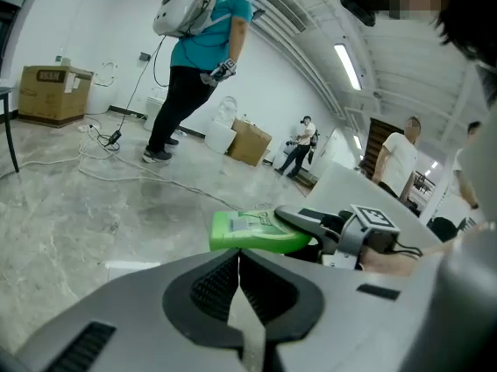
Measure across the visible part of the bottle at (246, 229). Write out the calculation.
True span ≈ 12.9 cm
Endpoints: (210, 228), (301, 232)
Apparent span = √((301 − 210)² + (232 − 228)²) = 91 px
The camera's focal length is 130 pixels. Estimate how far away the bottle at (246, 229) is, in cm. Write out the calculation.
Depth = focal length × true span / apparent span = 130 × 12.9 / 91 = 18.4 cm
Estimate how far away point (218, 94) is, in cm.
228.0
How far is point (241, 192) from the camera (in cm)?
126.5
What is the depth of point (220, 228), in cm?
18.3
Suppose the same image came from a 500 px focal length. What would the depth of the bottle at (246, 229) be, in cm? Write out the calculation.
Depth = focal length × true span / apparent span = 500 × 12.9 / 91 = 70.9 cm
